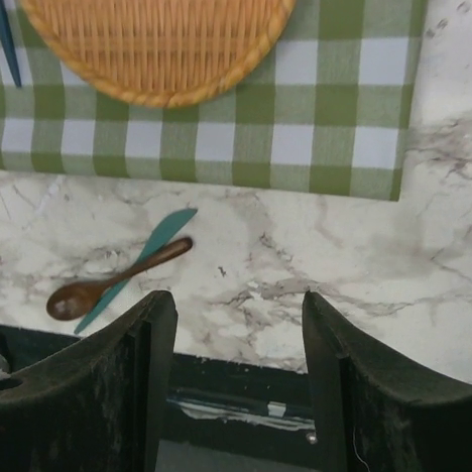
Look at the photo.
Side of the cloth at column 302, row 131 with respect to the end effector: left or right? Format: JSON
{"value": "right"}

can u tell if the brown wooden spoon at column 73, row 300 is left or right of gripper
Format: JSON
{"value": "left"}

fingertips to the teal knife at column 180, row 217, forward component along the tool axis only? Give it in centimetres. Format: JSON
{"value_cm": 14.8}

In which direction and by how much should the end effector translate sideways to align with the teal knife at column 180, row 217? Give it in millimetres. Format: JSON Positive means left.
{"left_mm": 50}

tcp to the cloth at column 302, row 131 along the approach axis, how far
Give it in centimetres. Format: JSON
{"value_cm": 14.5}

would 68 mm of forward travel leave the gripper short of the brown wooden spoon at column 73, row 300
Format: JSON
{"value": true}

